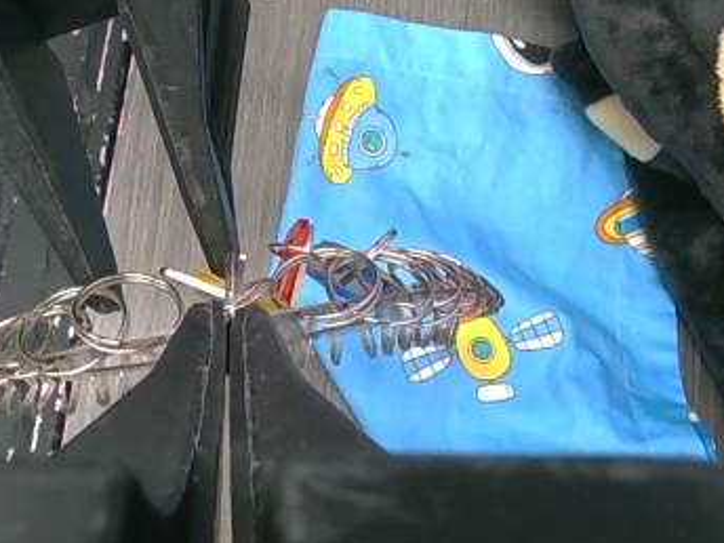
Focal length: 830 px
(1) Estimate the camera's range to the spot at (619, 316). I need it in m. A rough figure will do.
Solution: 0.40
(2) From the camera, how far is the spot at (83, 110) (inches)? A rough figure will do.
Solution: 15
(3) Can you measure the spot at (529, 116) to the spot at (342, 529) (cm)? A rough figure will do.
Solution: 39
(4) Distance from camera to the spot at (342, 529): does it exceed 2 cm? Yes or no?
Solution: yes
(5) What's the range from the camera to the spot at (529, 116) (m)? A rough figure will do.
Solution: 0.41
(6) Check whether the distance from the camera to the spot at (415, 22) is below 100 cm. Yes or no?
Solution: yes
